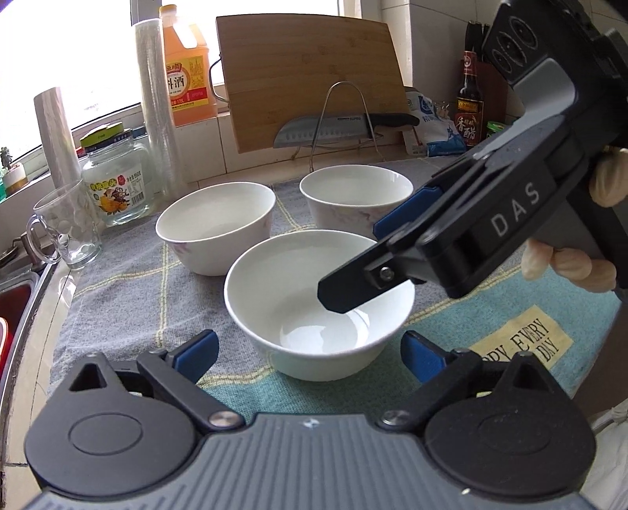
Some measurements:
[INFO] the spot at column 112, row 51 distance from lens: 38.6 centimetres.
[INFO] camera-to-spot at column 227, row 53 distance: 35.9 centimetres.
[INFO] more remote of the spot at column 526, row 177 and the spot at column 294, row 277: The spot at column 294, row 277.
